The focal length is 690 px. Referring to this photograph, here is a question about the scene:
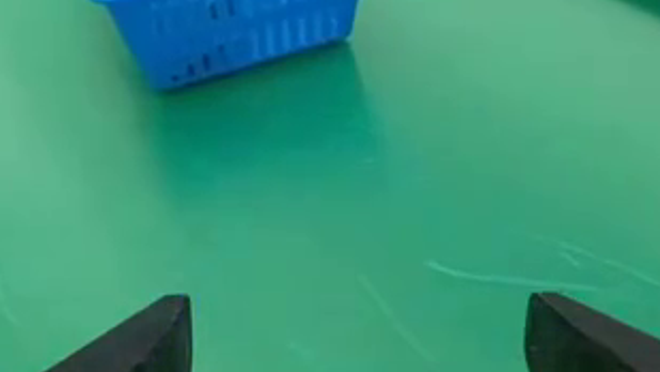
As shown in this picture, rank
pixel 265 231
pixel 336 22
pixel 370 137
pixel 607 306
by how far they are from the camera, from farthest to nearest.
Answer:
pixel 336 22 → pixel 370 137 → pixel 265 231 → pixel 607 306

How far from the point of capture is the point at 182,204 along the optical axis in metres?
0.247

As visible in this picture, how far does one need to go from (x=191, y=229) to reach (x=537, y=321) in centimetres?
15.6

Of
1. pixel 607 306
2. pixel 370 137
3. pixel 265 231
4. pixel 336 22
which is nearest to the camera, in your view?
pixel 607 306

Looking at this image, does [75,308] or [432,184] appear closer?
[75,308]

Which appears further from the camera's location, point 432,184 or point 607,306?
point 432,184

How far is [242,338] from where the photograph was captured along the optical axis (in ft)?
0.677

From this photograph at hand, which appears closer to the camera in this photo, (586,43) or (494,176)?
(494,176)

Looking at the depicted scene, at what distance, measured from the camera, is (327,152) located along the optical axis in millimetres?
260

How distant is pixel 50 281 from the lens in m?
0.227

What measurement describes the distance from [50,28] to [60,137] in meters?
0.086

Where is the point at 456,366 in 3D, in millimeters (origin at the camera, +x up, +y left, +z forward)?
(-51, -35, 196)

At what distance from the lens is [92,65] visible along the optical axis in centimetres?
31.1

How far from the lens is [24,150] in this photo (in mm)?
274

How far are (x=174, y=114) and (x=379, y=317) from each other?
0.419 ft

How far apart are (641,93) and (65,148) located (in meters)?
0.226

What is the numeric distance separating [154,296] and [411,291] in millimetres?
82

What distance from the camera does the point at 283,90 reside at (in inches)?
11.31

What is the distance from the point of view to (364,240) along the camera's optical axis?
0.229 metres

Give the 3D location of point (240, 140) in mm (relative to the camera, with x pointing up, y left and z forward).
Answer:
(18, 36, 268)

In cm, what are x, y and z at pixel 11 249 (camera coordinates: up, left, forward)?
(-2.2, 11.4, 23.8)

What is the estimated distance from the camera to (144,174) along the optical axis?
10.19 inches
